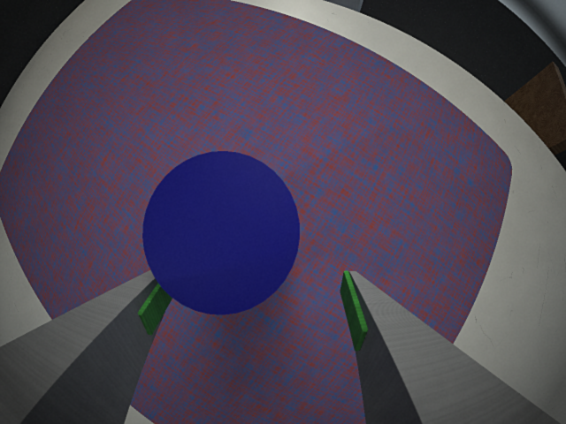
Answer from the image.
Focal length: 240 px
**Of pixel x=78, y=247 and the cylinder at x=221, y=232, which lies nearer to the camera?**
the cylinder at x=221, y=232

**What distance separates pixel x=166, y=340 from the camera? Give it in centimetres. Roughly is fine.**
11 centimetres

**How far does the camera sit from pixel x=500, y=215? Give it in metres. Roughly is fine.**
0.13 metres

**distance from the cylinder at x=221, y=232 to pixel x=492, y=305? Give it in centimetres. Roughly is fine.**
18 centimetres

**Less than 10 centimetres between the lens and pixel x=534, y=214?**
no

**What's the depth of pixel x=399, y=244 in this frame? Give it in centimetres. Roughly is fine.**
12 centimetres

